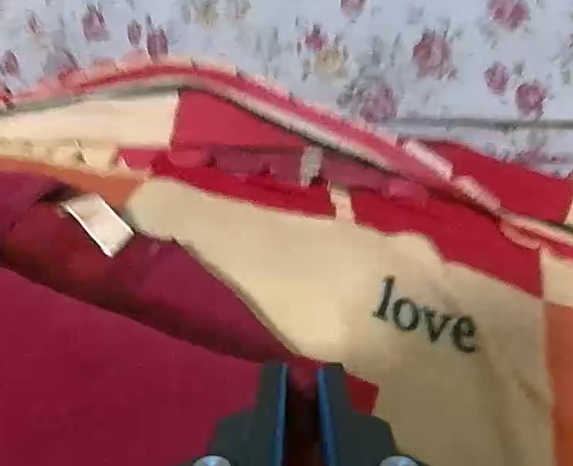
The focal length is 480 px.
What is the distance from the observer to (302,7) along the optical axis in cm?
28.8

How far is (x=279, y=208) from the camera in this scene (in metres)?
0.282

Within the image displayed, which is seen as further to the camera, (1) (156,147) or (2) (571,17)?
(1) (156,147)

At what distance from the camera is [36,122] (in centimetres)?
35.6

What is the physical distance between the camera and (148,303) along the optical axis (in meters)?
0.212

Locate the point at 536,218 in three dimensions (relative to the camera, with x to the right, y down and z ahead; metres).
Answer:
(0.151, -0.010, 0.260)

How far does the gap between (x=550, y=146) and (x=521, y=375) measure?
0.156m

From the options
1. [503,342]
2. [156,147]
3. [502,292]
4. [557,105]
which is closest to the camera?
[503,342]

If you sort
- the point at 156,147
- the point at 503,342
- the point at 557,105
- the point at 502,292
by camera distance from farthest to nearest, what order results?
the point at 156,147
the point at 557,105
the point at 502,292
the point at 503,342

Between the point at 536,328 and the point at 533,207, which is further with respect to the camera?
the point at 533,207

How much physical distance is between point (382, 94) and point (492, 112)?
0.236 ft

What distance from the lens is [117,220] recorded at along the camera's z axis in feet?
0.803

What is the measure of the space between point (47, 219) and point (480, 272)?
244mm

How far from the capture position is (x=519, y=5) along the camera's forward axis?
25.0cm

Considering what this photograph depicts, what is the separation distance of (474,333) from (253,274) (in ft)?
0.370

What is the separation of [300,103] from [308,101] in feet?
0.046

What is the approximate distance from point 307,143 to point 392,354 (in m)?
0.147

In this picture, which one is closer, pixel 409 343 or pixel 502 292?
pixel 409 343

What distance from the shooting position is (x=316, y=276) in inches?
9.37

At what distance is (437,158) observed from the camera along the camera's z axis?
10.37 inches

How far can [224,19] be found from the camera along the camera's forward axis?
30.5 cm

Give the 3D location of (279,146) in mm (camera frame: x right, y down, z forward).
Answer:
(-5, -56, 301)

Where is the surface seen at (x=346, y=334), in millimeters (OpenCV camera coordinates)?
(27, 46, 211)
